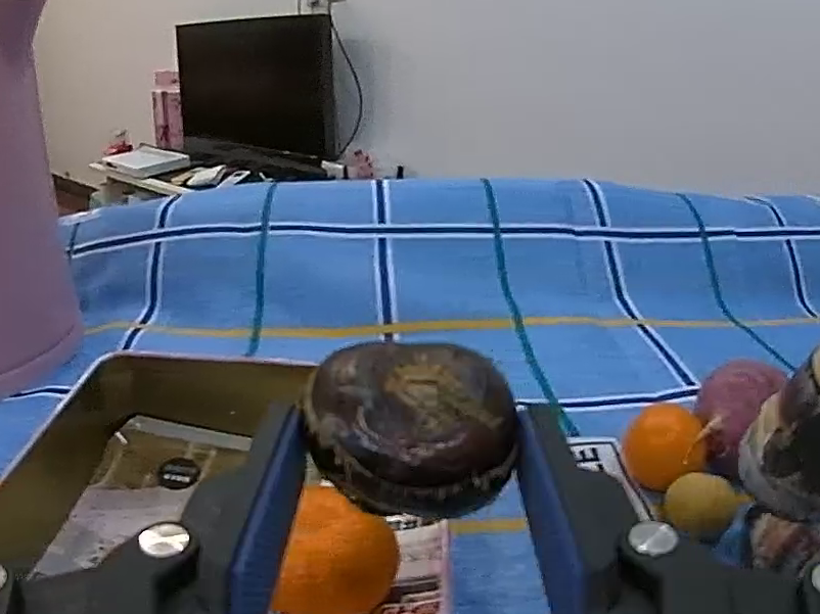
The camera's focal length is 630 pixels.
Q1. Would the yellowish small fruit near <699, 501> need a longer hook than the dark wrinkly fruit near <410, 429> to pull it in to the camera?
A1. Yes

Q2. Imagine wiping the image blank with a sideways stroke beginning at the left border. Does the yellowish small fruit near <699, 501> vanish ahead of the centre point?
A2. No

Q3. From the camera's viewpoint, on which side of the dark wrinkly fruit near <410, 429> is the purplish round fruit near <735, 393> not located: left or right?
A3. Left

Q4. From the camera's viewpoint, should the purplish round fruit near <735, 393> be moved left or right to close the sideways gap to the dark wrinkly fruit near <410, 429>?
A4. Left

Q5. In 'the dark wrinkly fruit near <410, 429> is ___ the camera than the purplish round fruit near <735, 393>', which phrase, farther from or closer to, would make the sentence wrong?
A5. Farther from

